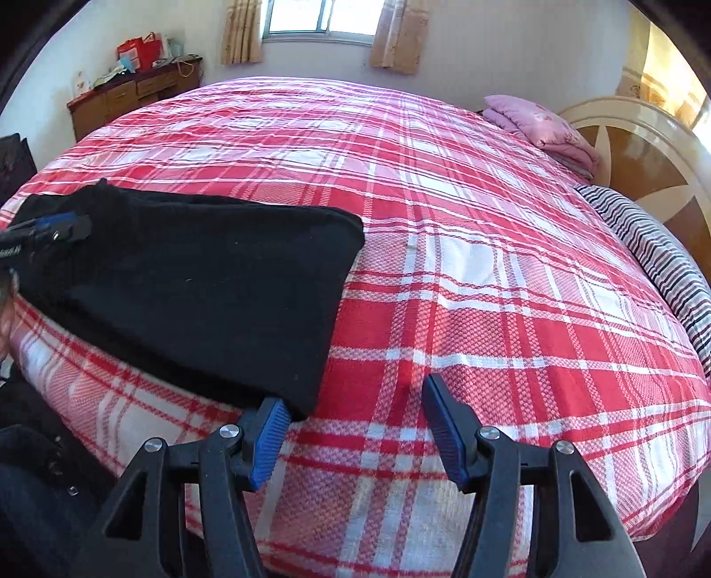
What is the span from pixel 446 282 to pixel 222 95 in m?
0.94

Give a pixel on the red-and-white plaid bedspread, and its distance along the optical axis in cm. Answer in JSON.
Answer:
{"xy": [488, 266], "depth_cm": 18.3}

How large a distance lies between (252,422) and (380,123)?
0.55 meters

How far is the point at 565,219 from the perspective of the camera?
0.36m

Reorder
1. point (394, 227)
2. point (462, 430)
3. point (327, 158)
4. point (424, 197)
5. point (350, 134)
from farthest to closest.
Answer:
1. point (350, 134)
2. point (327, 158)
3. point (424, 197)
4. point (394, 227)
5. point (462, 430)

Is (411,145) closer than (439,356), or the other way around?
(439,356)

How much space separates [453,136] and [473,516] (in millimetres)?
671

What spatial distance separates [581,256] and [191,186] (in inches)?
18.20

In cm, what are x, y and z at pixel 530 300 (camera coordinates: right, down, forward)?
(12.0, -0.4, 16.3)

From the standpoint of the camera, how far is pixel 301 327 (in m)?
0.14

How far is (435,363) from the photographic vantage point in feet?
0.43

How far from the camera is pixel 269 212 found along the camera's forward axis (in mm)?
181

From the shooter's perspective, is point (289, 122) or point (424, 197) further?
point (289, 122)

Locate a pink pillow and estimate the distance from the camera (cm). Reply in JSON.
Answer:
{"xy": [542, 126], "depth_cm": 71.0}

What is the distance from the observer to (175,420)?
0.11 m

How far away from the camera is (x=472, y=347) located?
137mm

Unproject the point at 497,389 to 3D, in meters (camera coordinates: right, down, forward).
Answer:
(0.069, 0.041, 0.118)

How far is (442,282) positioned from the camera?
6.60 inches

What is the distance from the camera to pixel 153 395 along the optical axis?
4.62 inches
